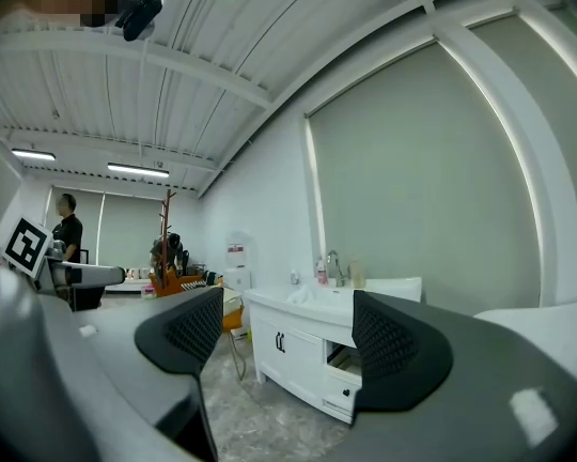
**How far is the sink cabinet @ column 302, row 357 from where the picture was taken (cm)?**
74.9 cm

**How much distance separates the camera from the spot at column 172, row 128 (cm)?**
178.1 cm

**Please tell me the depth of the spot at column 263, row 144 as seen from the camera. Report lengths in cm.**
195.4 cm

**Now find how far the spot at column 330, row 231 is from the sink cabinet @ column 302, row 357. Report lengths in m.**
0.969 m

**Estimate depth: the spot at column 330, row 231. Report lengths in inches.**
54.7 in

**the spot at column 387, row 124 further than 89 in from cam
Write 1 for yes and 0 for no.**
0

